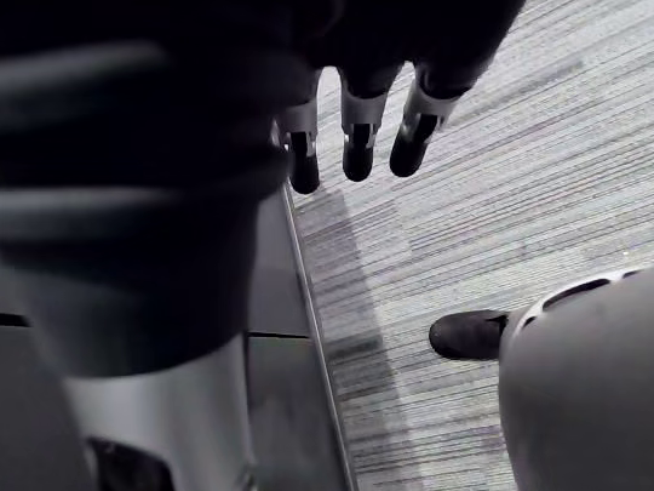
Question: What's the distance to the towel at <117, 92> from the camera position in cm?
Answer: I'd need a view that shows the towel, and this one doesn't.

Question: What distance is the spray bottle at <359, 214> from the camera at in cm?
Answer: I can't see the spray bottle here.

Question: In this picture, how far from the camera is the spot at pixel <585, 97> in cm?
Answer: Approximately 59.3 cm.

